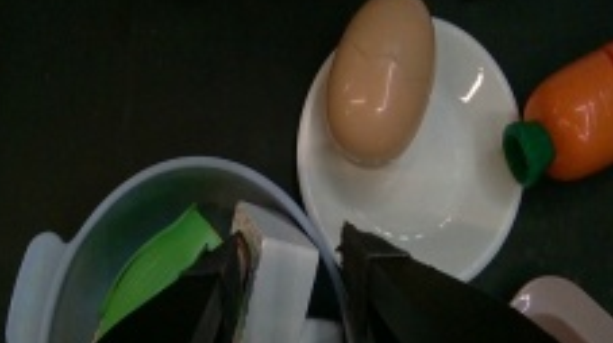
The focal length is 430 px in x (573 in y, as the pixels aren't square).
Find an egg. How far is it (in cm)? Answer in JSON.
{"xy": [379, 76], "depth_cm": 16.5}
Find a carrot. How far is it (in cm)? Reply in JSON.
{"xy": [573, 125], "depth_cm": 16.1}
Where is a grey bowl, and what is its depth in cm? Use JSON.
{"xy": [55, 314], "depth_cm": 16.1}
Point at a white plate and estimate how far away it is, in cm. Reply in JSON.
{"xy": [463, 222], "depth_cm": 18.6}
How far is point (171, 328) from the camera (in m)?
0.088
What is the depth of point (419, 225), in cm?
18.9
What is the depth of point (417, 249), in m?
0.188
